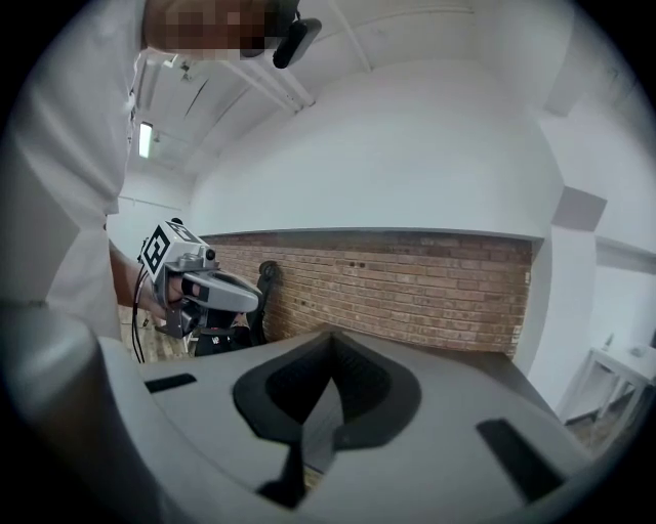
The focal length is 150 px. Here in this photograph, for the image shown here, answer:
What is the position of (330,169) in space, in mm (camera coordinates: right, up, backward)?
(1, 642, -1017)

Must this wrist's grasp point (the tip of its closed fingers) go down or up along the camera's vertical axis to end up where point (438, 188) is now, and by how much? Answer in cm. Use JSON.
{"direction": "up", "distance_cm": 42.3}

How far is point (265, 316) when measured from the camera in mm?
1441

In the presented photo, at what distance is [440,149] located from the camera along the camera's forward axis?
661mm

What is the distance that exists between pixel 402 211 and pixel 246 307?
835 mm

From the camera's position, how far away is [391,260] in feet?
3.005

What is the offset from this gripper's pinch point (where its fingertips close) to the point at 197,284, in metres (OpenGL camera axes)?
(-0.175, 0.018, -0.064)

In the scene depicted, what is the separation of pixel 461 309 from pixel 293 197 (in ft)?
4.537

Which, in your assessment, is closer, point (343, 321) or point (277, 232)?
point (343, 321)

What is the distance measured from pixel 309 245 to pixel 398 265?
694 mm

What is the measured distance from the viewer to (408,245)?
869mm

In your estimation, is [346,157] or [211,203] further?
[211,203]

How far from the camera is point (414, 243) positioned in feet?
2.794

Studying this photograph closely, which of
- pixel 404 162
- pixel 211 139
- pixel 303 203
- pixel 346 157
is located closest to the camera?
pixel 404 162

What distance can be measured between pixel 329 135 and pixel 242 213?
47.38 inches

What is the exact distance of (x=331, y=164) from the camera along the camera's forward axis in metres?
1.017

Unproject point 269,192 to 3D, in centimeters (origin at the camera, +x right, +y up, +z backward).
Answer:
(-58.1, 62.4, -133.9)

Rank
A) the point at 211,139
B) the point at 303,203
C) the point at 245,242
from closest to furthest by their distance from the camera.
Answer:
the point at 303,203 < the point at 245,242 < the point at 211,139

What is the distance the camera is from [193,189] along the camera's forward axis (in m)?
3.238

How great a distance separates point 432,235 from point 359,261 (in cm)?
48.0

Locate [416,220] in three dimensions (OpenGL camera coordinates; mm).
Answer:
(450, 199, -733)

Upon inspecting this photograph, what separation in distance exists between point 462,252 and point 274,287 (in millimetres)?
1487

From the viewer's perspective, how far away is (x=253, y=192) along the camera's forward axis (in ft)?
4.865

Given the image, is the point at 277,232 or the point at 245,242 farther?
the point at 245,242

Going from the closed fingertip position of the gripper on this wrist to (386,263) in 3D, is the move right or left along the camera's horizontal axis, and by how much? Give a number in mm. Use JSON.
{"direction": "right", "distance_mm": 359}

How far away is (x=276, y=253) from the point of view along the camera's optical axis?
1.425 meters

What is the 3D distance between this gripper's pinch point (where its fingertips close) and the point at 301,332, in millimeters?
1263
